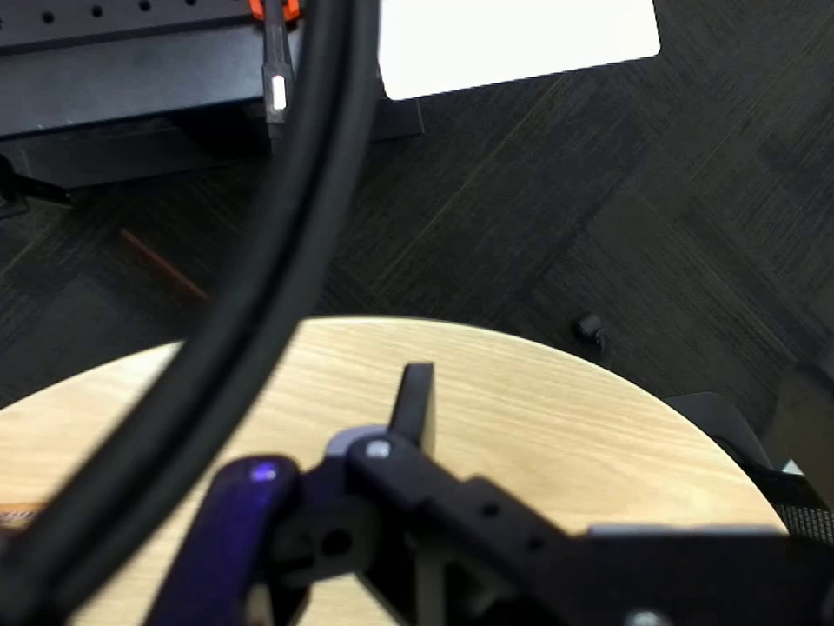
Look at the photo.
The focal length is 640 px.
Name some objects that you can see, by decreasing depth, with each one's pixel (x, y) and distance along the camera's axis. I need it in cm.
- black plastic part: [588, 329]; 127.1 cm
- white board: [428, 47]; 42.2 cm
- black plastic part: [277, 69]; 36.6 cm

